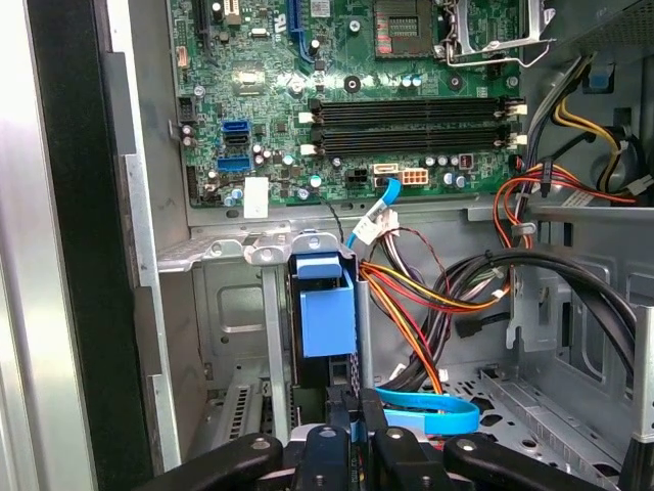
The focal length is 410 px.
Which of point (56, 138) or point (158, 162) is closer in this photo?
point (56, 138)

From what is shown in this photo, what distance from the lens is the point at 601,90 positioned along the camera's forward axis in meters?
0.312

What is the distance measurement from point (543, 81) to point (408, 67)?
11.0 centimetres

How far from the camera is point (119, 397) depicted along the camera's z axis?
0.446ft

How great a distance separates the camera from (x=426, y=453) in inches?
4.07

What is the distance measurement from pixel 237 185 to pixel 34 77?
0.530ft

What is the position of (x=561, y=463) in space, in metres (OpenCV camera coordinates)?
(0.130, 0.118, 0.221)

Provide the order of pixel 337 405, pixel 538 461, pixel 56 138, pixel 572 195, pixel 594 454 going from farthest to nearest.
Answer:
pixel 572 195, pixel 594 454, pixel 337 405, pixel 56 138, pixel 538 461

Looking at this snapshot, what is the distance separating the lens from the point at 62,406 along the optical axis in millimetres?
133

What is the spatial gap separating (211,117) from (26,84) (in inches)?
6.29

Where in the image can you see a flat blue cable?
(450,420)

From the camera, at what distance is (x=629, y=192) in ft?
1.020

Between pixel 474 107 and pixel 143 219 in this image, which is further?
pixel 474 107

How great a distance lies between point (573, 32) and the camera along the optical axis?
251mm

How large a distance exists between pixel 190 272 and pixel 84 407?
0.544 ft

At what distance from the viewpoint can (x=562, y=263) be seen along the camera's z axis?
24.0cm

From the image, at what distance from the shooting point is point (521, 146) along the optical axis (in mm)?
300

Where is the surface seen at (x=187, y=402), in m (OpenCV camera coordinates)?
(-0.084, 0.092, 0.243)

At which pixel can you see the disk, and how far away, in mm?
(326, 320), 157 mm
